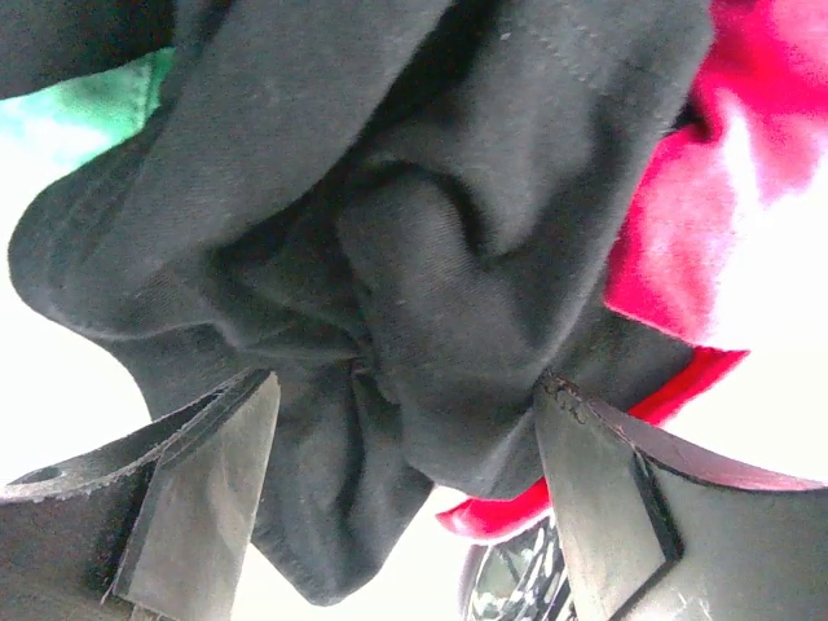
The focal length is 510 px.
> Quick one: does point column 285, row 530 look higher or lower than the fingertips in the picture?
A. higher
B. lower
B
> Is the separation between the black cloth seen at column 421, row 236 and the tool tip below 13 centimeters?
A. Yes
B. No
A
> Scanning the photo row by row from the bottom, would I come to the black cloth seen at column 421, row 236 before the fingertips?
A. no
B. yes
A
